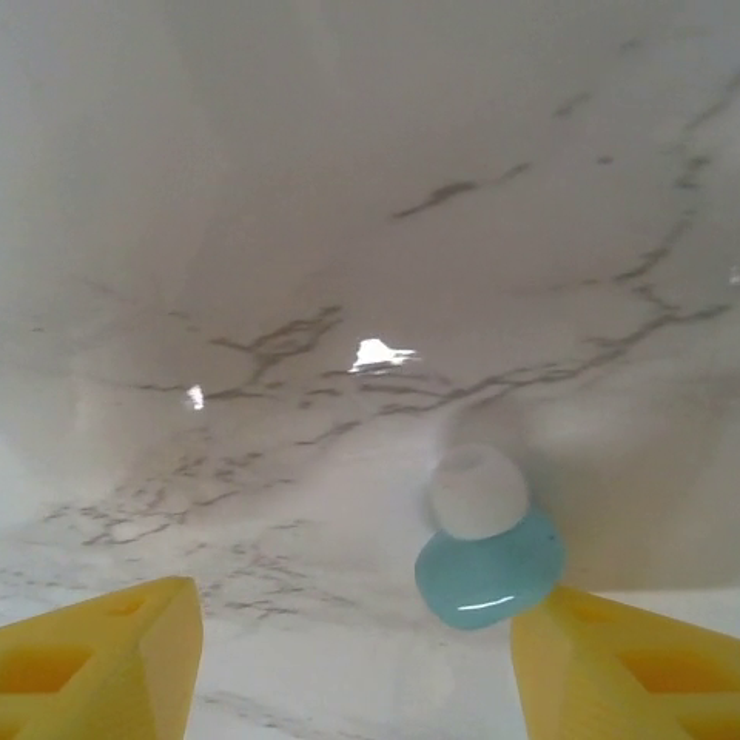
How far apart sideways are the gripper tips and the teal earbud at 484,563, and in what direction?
1.8 cm right
